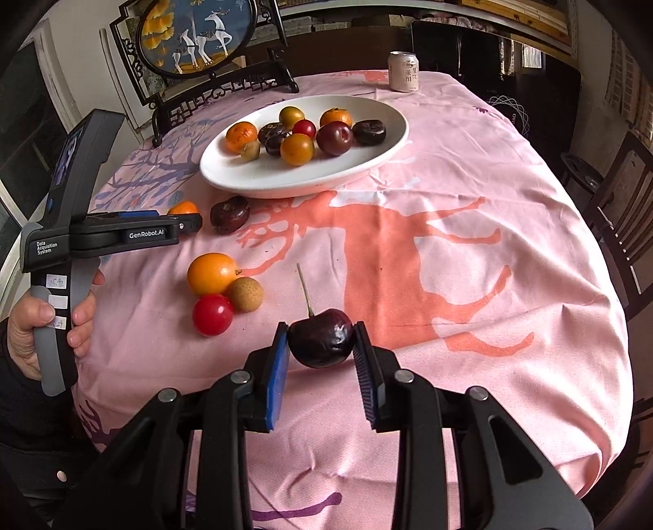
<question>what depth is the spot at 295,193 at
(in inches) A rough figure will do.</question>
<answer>8</answer>
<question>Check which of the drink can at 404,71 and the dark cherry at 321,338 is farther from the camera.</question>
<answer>drink can</answer>
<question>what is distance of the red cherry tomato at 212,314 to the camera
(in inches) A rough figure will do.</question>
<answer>6</answer>
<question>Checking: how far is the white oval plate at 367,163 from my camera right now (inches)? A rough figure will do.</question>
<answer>8</answer>
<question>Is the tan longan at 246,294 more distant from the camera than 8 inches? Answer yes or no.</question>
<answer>No.</answer>
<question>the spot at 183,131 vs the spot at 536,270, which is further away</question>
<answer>spot at 183,131</answer>
